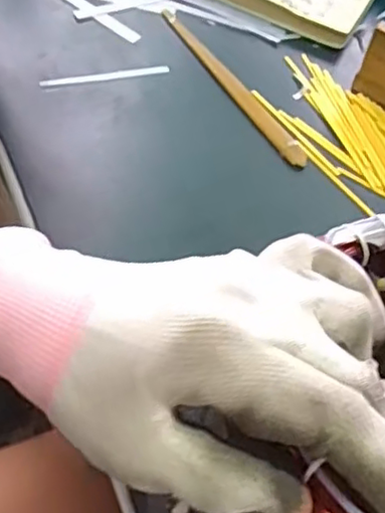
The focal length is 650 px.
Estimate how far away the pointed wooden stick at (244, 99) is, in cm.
55.7
